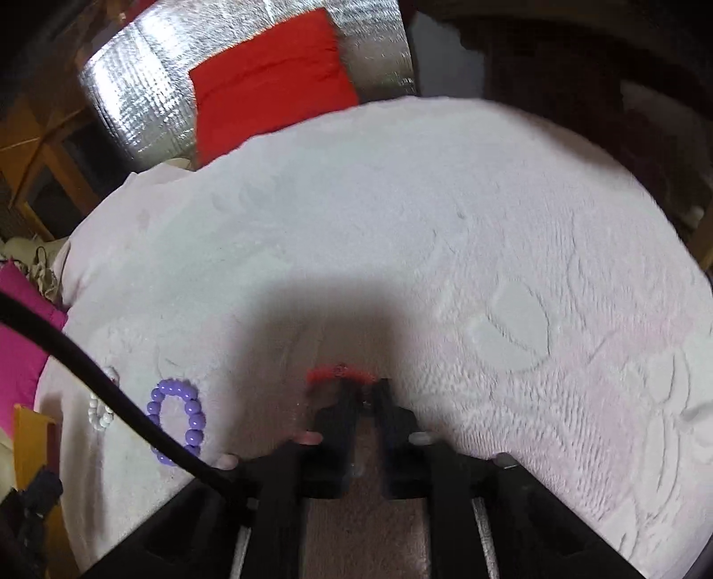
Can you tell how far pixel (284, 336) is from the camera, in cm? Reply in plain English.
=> Pixel (284, 336) sits 14.8 cm from the camera.
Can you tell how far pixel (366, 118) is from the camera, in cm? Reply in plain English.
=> Pixel (366, 118) sits 32.3 cm from the camera.
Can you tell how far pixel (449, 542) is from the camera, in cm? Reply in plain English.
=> Pixel (449, 542) sits 4.0 cm from the camera.
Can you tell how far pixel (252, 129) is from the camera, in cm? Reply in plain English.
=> Pixel (252, 129) sits 45.9 cm from the camera.
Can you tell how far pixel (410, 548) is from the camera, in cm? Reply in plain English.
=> Pixel (410, 548) sits 8.1 cm from the camera.
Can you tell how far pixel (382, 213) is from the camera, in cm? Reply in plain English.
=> Pixel (382, 213) sits 18.5 cm from the camera.
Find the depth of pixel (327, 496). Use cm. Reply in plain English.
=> Relative to the camera, pixel (327, 496) sits at a depth of 6.6 cm.
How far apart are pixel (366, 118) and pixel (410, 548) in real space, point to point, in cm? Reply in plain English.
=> A string stretched from pixel (366, 118) to pixel (410, 548) would measure 45.0 cm.
